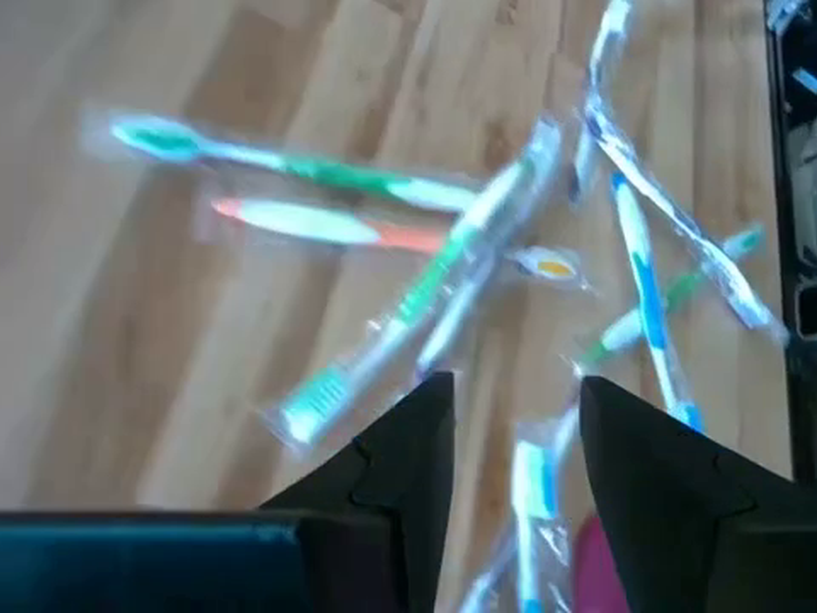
(1) How far does the arm still need to advance before the fingertips are even with the blue-bristled toothbrush seen at (654, 312)?
A) 9.5 cm B) 4.4 cm C) 20.3 cm
Solution: C) 20.3 cm
(2) Where does the blue-bristled toothbrush seen at (654, 312) sit, left or right, with respect to the gripper?
A) right B) left
Solution: A) right
